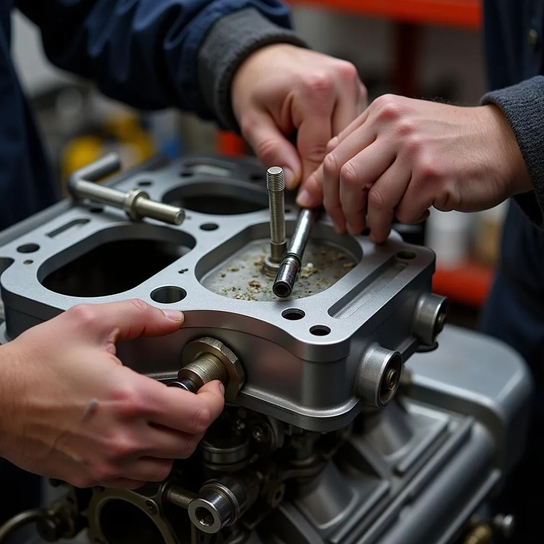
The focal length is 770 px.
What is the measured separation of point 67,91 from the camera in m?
2.18

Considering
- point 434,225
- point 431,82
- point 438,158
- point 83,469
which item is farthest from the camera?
point 431,82

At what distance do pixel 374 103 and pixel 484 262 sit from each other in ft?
4.07

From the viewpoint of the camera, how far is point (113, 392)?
1.51 feet

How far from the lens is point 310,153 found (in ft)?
2.34

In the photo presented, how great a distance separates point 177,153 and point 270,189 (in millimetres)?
1663

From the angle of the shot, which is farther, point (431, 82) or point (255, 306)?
point (431, 82)

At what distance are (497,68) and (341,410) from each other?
63cm

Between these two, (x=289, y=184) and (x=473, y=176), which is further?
(x=289, y=184)

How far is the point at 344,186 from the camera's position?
0.60m

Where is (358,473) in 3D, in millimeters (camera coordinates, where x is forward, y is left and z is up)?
(682, -77, -178)

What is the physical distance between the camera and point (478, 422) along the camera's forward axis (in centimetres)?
78

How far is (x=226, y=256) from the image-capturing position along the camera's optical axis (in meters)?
0.65

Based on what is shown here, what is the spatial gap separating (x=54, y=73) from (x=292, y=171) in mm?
1688

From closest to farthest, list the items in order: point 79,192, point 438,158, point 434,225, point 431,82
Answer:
point 438,158 → point 79,192 → point 434,225 → point 431,82

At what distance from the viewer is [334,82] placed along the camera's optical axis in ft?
2.31

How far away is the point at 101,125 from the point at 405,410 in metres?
1.66

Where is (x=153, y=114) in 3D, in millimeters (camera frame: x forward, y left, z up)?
(2200, 338, 448)

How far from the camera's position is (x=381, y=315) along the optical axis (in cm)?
54

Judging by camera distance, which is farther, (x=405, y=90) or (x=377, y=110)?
(x=405, y=90)

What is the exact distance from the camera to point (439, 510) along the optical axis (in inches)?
26.7

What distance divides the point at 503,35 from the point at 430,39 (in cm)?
119

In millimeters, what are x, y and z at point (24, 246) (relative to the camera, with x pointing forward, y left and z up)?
(639, 205, 21)
